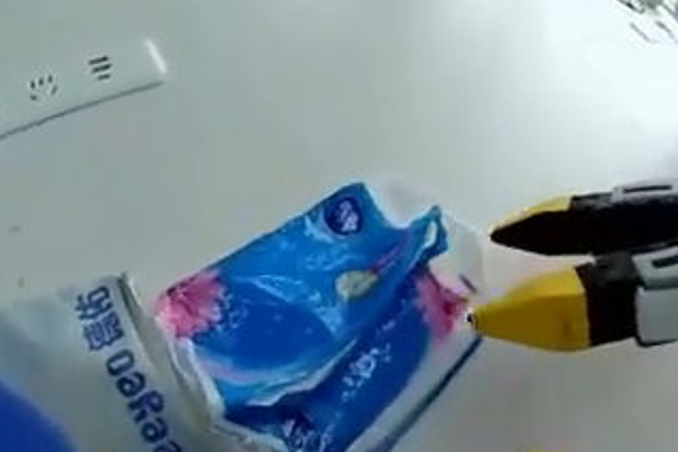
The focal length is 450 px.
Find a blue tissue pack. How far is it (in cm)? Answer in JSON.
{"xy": [318, 335], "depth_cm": 17.4}
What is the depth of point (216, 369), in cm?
15.7
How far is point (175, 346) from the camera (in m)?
0.161
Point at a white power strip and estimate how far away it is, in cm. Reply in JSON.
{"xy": [120, 69], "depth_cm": 25.6}
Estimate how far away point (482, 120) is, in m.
0.308
